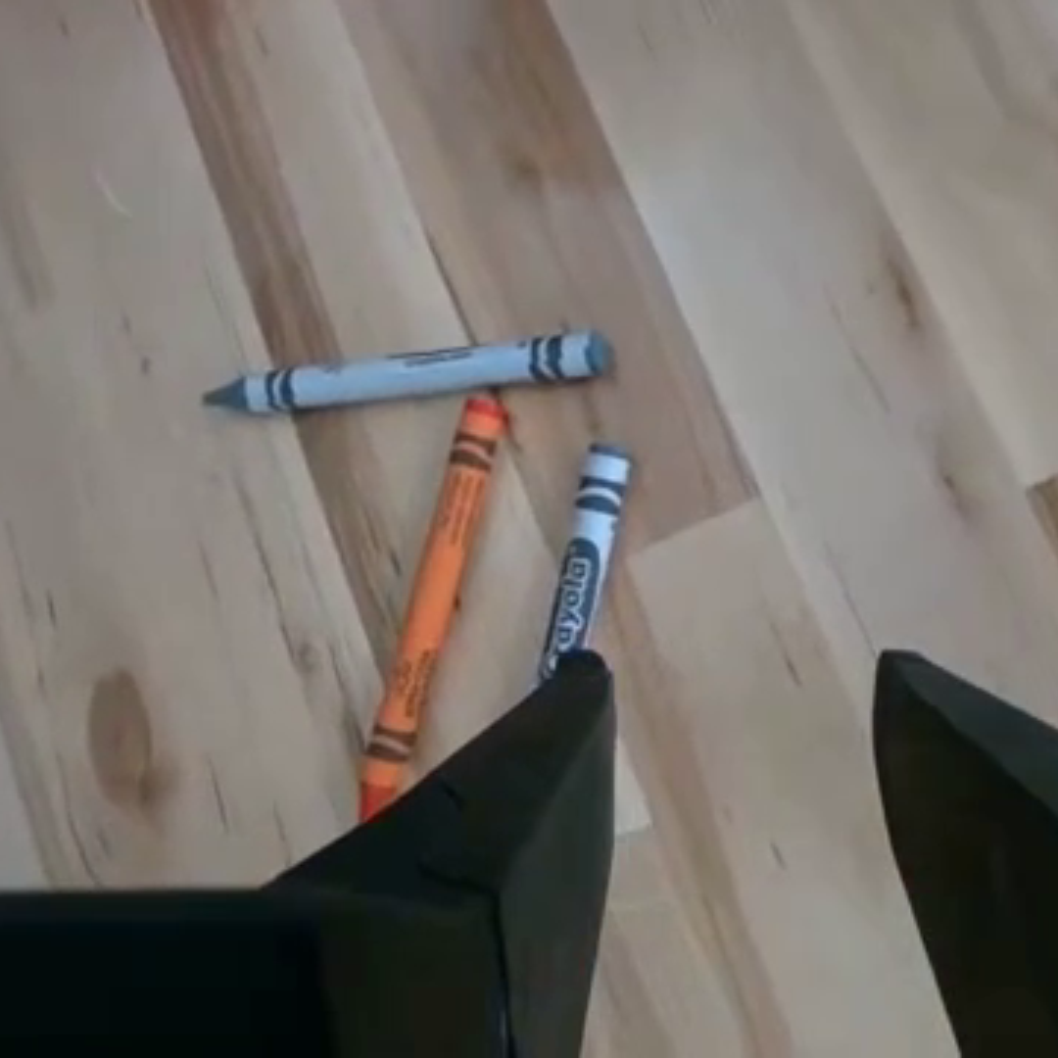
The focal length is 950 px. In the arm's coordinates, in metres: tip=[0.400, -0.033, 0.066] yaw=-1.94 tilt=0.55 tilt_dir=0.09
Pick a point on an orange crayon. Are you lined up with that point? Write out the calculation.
Orange crayon: pixel (483, 415)
Spot straight below the gripper: (825, 677)
Gap right in the picture: about -0.067 m
Gap up in the picture: about 0.052 m
Picture right, in the arm's axes = (cos(yaw), sin(yaw)) = (cos(-1.94), sin(-1.94)) = (-0.361, -0.933)
Picture up, in the arm's axes = (-sin(yaw), cos(yaw)) = (0.933, -0.361)
Move = gap right * picture right + gap up * picture up = -0.067 * (-0.361, -0.933) + 0.052 * (0.933, -0.361) = (0.073, 0.044) m
Target = tip + move = (0.400, -0.033) + (0.073, 0.044) = (0.473, 0.011) m
Distance to move = sqrt(0.073^2 + 0.044^2) = 0.085 m
Lined up (within 0.02 m)? 0.085 >= 0.02, so no
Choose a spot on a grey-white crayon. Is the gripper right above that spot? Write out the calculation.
Grey-white crayon: pixel (553, 357)
Spot straight below the gripper: (825, 677)
Gap right in the picture: about -0.051 m
Gap up in the picture: about 0.063 m
Picture right, in the arm's axes = (cos(yaw), sin(yaw)) = (cos(-1.94), sin(-1.94)) = (-0.361, -0.933)
Picture up, in the arm's axes = (-sin(yaw), cos(yaw)) = (0.933, -0.361)
Move = gap right * picture right + gap up * picture up = -0.051 * (-0.361, -0.933) + 0.063 * (0.933, -0.361) = (0.077, 0.025) m
Target = tip + move = (0.400, -0.033) + (0.077, 0.025) = (0.477, -0.008) m
Distance to move = sqrt(0.077^2 + 0.025^2) = 0.081 m
Lined up (within 0.02 m)? 0.081 >= 0.02, so no
